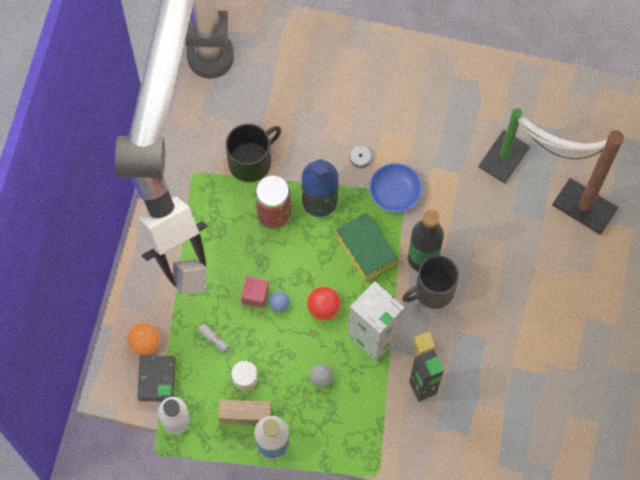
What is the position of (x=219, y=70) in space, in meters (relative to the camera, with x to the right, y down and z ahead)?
(-0.199, -0.336, 3.254)

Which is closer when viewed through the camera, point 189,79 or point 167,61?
point 167,61

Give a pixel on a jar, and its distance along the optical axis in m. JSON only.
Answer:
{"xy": [273, 202], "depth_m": 3.063}

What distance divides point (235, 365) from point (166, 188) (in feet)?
1.325

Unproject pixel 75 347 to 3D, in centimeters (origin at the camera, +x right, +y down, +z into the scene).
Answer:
(-57.5, 25.3, 386.6)

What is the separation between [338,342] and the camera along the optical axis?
3.105 meters

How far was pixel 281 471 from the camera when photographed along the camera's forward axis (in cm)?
392.6

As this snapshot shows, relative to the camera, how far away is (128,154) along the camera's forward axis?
277.3 centimetres

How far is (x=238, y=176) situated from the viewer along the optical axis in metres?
3.194

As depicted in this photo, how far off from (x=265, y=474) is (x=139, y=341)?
0.972 m

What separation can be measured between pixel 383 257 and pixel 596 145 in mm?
465

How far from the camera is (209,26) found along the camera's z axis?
307.8 cm

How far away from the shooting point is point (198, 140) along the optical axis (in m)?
3.239

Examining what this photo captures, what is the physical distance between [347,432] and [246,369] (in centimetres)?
22.1

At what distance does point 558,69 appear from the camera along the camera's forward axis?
10.805 feet

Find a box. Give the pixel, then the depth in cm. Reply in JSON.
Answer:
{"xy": [426, 375], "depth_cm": 290.0}

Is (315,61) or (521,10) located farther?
(521,10)

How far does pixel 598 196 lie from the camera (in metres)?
3.189

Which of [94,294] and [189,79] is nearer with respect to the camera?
[189,79]
